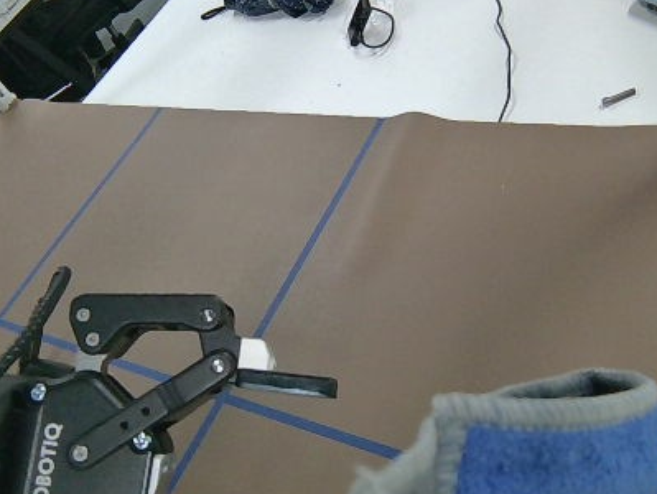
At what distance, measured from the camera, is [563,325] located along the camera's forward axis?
0.670 metres

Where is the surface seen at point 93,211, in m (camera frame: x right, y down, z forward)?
(-0.330, -0.050, 1.070)

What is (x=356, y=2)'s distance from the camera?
4.421 feet

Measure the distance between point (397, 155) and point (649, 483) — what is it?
0.744 m

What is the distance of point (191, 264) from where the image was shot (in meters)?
0.916

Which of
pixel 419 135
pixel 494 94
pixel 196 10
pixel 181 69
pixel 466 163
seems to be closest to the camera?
pixel 466 163

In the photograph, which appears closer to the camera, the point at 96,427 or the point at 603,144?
the point at 96,427

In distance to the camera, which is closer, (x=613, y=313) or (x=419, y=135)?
(x=613, y=313)

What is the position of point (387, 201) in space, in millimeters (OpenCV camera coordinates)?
(66, -51, 853)

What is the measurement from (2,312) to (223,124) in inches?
15.34

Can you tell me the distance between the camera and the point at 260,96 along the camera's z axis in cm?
128.3

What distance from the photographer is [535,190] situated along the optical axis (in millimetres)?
777

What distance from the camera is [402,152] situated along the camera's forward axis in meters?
0.894

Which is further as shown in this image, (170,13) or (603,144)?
(170,13)

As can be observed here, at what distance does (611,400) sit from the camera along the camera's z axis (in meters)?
0.167

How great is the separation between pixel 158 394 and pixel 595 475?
17.0 cm

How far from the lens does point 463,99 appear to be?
3.530ft

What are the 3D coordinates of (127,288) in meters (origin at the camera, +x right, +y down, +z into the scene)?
(-0.246, 0.051, 0.934)

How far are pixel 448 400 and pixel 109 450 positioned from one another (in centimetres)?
16.0

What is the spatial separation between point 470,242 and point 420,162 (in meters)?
0.143

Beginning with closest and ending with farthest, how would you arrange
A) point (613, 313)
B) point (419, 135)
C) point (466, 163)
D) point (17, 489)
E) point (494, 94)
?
1. point (17, 489)
2. point (613, 313)
3. point (466, 163)
4. point (419, 135)
5. point (494, 94)

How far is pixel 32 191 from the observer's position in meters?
1.166

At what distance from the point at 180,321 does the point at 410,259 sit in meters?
0.511
